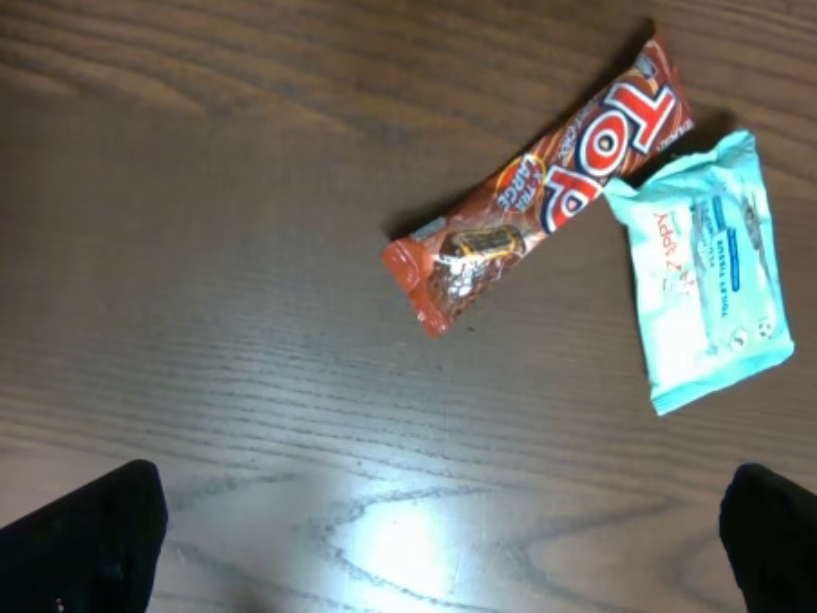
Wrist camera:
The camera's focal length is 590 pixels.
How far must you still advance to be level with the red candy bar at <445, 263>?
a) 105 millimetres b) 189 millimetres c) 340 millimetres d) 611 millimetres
b
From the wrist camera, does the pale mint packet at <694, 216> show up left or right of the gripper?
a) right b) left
a
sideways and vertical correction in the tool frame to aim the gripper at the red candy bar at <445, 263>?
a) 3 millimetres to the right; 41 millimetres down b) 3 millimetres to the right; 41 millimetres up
a
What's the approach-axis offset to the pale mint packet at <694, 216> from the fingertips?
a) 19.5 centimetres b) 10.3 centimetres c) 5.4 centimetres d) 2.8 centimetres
a
